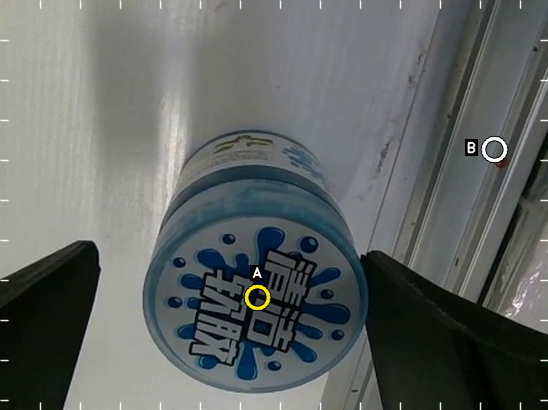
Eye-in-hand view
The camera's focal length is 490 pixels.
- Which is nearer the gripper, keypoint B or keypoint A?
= keypoint A
